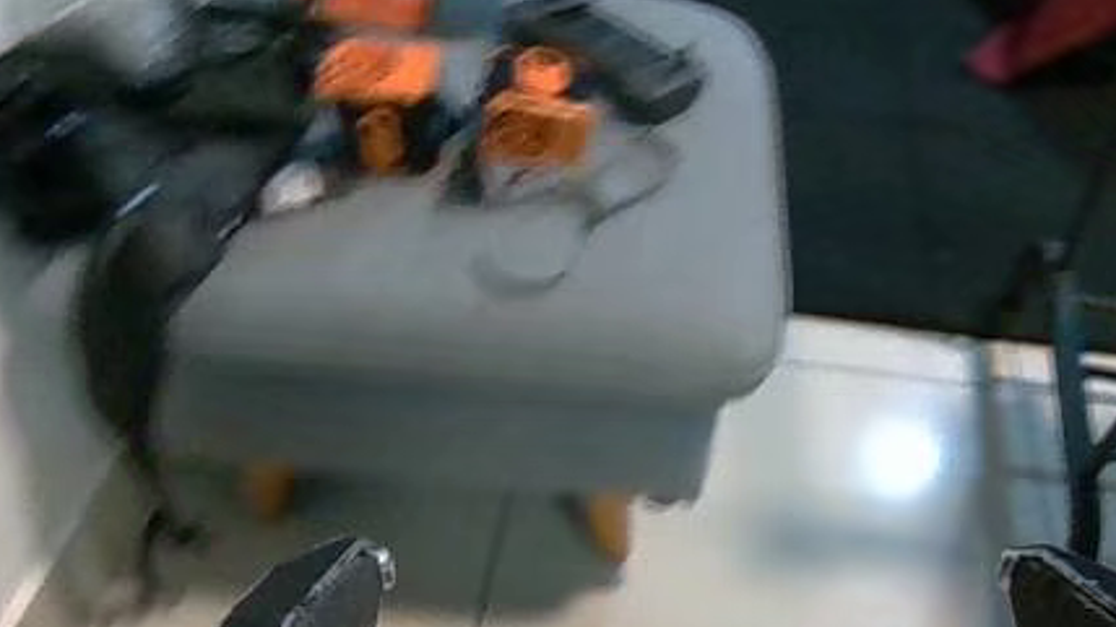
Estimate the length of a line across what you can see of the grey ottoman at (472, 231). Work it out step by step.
Real size: about 36.2 cm
Endpoints: (291, 213), (783, 263)
Size in pixels = sqrt((783 - 291)^2 + (263 - 213)^2) = 495 px
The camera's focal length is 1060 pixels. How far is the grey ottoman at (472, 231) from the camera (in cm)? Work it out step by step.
Distance from the camera = focal length * real size / size in pixels = 1060 * 36.2 / 495 = 77.5 cm
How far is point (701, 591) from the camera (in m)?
0.997
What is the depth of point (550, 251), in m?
0.748
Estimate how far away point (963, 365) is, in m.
1.285
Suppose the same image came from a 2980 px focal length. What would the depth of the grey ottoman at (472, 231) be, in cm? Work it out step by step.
Distance from the camera = focal length * real size / size in pixels = 2980 * 36.2 / 495 = 217.9 cm
